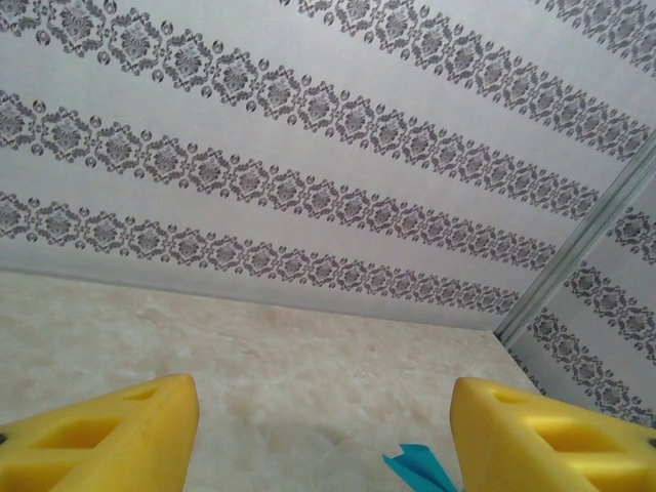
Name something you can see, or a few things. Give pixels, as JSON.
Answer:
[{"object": "paper plane", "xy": [420, 466]}]

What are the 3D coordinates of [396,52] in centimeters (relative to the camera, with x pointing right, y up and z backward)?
(10.3, 27.1, -55.3)

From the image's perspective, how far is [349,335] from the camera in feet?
2.371

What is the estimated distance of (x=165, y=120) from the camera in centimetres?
52.4

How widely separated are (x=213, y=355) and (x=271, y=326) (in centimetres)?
12.1

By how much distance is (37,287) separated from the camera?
1.800ft

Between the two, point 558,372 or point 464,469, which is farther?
point 558,372

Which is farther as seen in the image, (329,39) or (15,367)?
(329,39)

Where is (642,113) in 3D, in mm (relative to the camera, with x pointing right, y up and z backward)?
(576, 245, -716)

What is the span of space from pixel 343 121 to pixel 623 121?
0.529 m

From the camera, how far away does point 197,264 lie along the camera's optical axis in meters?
0.657

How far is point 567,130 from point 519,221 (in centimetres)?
18.5

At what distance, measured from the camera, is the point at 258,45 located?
50.4 cm

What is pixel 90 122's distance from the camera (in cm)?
50.2

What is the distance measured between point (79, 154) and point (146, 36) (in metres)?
0.174

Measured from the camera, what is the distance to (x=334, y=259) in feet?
2.386

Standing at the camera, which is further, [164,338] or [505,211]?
[505,211]

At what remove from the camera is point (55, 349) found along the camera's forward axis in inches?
19.04
